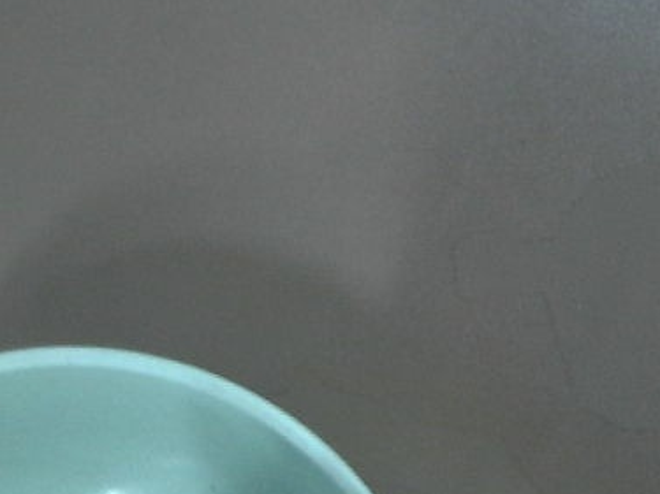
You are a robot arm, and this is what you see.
Can you measure the spot at (291, 201) to the spot at (185, 443)? Answer in meters. Format: JSON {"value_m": 0.062}
I'm checking: the spot at (465, 145) further than 0.3 meters from the camera? Format: JSON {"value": false}
distance camera the spot at (263, 320)
Answer in meters. Format: JSON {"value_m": 0.200}
how far away is the spot at (249, 53) from the camera in this shot
Answer in meters. Format: JSON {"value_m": 0.204}
How far is it from the spot at (465, 145) over to the spot at (393, 440)? Answer in meters. Format: JSON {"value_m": 0.074}
From the spot at (13, 41), how far is the spot at (249, 53)? Answer in meters. Format: JSON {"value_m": 0.060}
Give me the depth of the spot at (185, 443). Answer in meters. Format: JSON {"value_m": 0.182}
